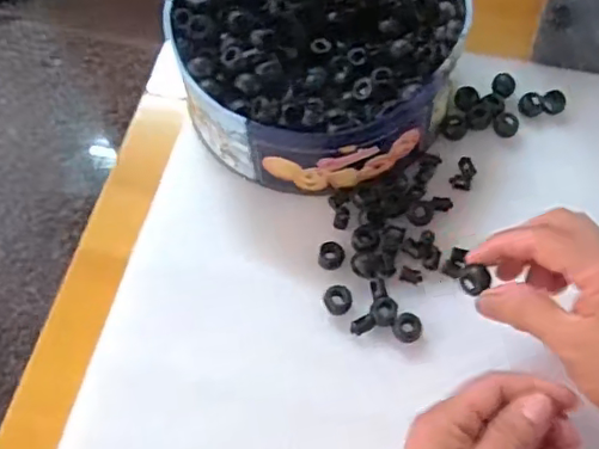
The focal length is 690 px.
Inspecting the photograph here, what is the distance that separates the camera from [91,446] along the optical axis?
38.3 centimetres

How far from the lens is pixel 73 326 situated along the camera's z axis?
43.0 centimetres

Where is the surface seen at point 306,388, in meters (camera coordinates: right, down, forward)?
(0.004, 0.096, 0.404)

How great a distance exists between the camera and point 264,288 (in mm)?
425

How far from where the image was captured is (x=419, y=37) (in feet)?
1.543

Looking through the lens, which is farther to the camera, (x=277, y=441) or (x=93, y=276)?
(x=93, y=276)

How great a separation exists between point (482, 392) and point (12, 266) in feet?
2.877

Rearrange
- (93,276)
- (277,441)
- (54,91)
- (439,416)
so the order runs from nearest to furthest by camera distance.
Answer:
(439,416) < (277,441) < (93,276) < (54,91)

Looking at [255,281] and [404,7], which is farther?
[404,7]

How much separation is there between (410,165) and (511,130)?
0.253ft

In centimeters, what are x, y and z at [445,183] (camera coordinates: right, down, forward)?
(9.7, -2.7, 45.3)

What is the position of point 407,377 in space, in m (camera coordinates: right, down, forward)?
(0.063, 0.090, 0.401)

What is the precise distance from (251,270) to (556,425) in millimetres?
196

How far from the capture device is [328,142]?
403 mm

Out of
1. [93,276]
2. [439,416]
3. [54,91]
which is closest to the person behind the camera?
[439,416]

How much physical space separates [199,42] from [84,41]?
1127mm

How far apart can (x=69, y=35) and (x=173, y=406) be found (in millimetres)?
1228

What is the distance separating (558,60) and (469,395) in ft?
0.909

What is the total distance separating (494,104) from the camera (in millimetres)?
473

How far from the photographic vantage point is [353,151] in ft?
1.354

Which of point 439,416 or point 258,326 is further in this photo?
point 258,326

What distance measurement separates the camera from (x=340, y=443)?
0.393 m

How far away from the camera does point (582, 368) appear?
0.328 metres
